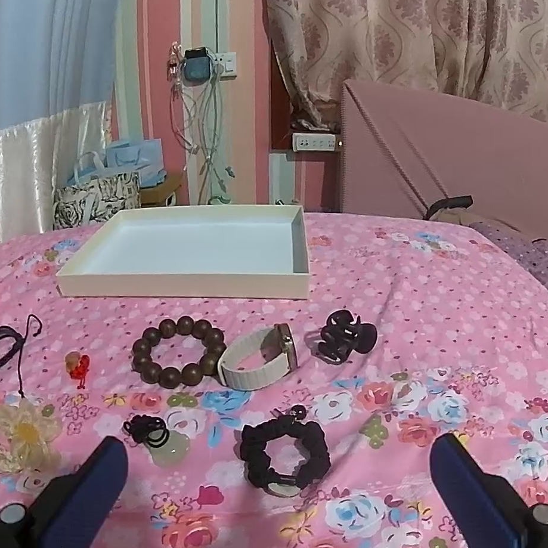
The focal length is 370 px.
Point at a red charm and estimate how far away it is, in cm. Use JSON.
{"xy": [78, 364], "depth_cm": 33.4}
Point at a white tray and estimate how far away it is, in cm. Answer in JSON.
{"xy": [234, 250], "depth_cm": 53.6}
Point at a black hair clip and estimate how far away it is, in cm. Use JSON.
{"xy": [343, 334], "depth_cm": 33.8}
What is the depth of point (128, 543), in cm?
19.8
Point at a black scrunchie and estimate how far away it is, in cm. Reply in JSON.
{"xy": [260, 474], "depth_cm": 24.0}
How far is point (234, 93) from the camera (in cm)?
103.6
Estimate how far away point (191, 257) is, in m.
0.521
